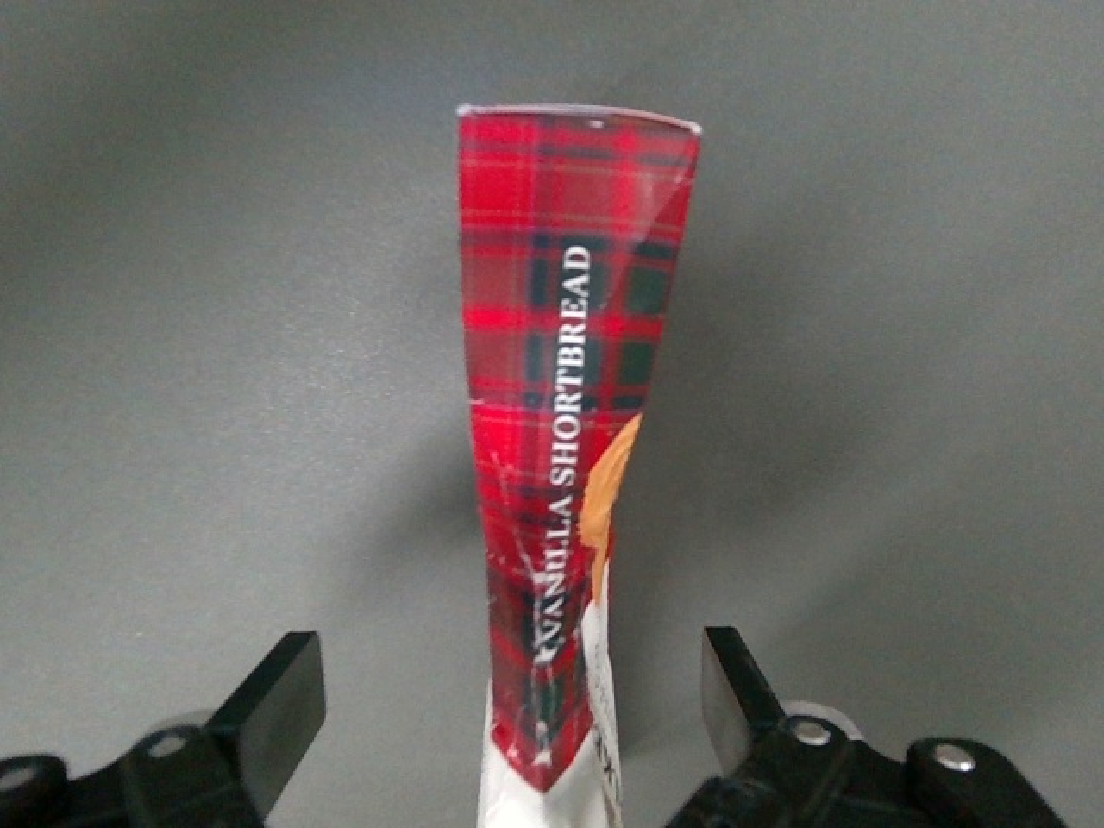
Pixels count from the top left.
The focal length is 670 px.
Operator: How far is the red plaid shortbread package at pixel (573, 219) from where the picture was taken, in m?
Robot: The red plaid shortbread package at pixel (573, 219) sits about 0.110 meters away.
